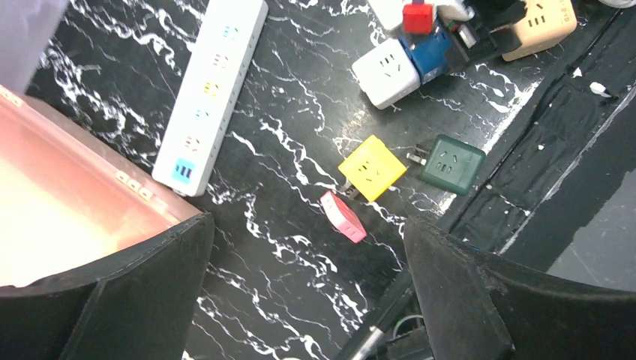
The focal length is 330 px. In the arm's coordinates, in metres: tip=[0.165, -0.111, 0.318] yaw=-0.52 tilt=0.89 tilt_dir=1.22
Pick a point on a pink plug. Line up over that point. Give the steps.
Pink plug: pixel (340, 215)
Where the gripper would land: (355, 193)
Gap right in the picture ≈ -0.012 m
Gap up in the picture ≈ -0.023 m
Picture right, in the arm's axes = (cos(yaw), sin(yaw)) = (cos(-0.52), sin(-0.52)) = (0.868, -0.497)
Picture up, in the arm's axes = (-sin(yaw), cos(yaw)) = (0.497, 0.868)
Move = gap right × picture right + gap up × picture up = -0.012 × (0.868, -0.497) + (-0.023) × (0.497, 0.868) = (-0.022, -0.014) m
Target = tip + move = (0.165, -0.111) + (-0.022, -0.014) = (0.143, -0.125) m
Length of the move = √((-0.022)² + (-0.014)²) = 0.026 m
Lined up already (within 0.02 m)? 0.026 ≥ 0.02, so no
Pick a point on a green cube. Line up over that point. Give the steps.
Green cube: pixel (456, 159)
Where the gripper would land: (355, 193)
Gap right in the picture ≈ 0.119 m
Gap up in the picture ≈ 0.043 m
Picture right, in the arm's axes = (cos(yaw), sin(yaw)) = (cos(-0.52), sin(-0.52)) = (0.868, -0.497)
Picture up, in the arm's axes = (-sin(yaw), cos(yaw)) = (0.497, 0.868)
Move = gap right × picture right + gap up × picture up = 0.119 × (0.868, -0.497) + 0.043 × (0.497, 0.868) = (0.125, -0.022) m
Target = tip + move = (0.165, -0.111) + (0.125, -0.022) = (0.290, -0.133) m
Length of the move = √(0.125² + (-0.022)²) = 0.127 m
Lined up already (within 0.02 m)? 0.127 ≥ 0.02, so no
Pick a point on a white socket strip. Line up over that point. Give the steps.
White socket strip: pixel (235, 18)
Where the gripper would land: (355, 193)
Gap right in the picture ≈ -0.166 m
Gap up in the picture ≈ 0.246 m
Picture right, in the arm's axes = (cos(yaw), sin(yaw)) = (cos(-0.52), sin(-0.52)) = (0.868, -0.497)
Picture up, in the arm's axes = (-sin(yaw), cos(yaw)) = (0.497, 0.868)
Move = gap right × picture right + gap up × picture up = -0.166 × (0.868, -0.497) + 0.246 × (0.497, 0.868) = (-0.022, 0.296) m
Target = tip + move = (0.165, -0.111) + (-0.022, 0.296) = (0.143, 0.185) m
Length of the move = √((-0.022)² + 0.296²) = 0.297 m
Lined up already (within 0.02 m)? 0.297 ≥ 0.02, so no
